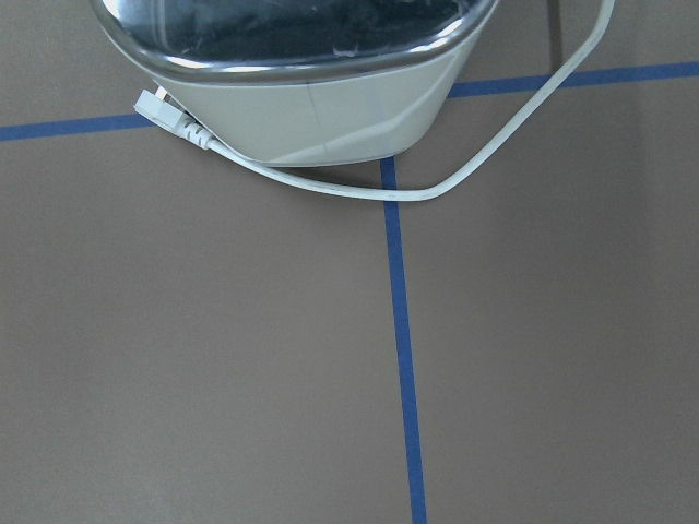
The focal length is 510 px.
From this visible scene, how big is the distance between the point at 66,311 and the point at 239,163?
0.533 ft

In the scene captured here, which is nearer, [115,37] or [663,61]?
[115,37]

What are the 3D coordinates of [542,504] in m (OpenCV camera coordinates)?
(0.134, 0.167, 0.352)

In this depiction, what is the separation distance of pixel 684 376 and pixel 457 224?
189 millimetres

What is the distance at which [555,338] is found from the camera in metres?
0.35

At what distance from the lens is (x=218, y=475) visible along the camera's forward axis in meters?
0.36

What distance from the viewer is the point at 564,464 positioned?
351 millimetres

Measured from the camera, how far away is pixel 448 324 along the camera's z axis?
1.159 ft

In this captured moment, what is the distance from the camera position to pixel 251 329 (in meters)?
0.35

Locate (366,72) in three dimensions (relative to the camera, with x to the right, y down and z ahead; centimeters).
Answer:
(0.6, -6.7, 17.8)

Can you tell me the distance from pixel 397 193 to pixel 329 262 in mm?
67

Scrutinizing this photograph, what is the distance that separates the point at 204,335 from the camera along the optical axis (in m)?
0.36

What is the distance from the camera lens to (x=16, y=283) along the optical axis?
35.9cm

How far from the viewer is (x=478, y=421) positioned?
353mm

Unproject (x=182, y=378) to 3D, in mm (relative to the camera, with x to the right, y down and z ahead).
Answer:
(-117, 80, 356)

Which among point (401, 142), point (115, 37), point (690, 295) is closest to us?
point (115, 37)

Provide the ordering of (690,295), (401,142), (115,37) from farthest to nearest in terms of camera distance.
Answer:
1. (690,295)
2. (401,142)
3. (115,37)

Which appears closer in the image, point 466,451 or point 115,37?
point 115,37

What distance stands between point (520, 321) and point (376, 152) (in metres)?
0.15

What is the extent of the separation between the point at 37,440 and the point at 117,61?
27.4cm

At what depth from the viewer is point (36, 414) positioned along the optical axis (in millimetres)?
358

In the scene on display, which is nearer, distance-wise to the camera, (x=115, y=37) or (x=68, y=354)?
(x=115, y=37)

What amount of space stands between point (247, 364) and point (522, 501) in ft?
0.70
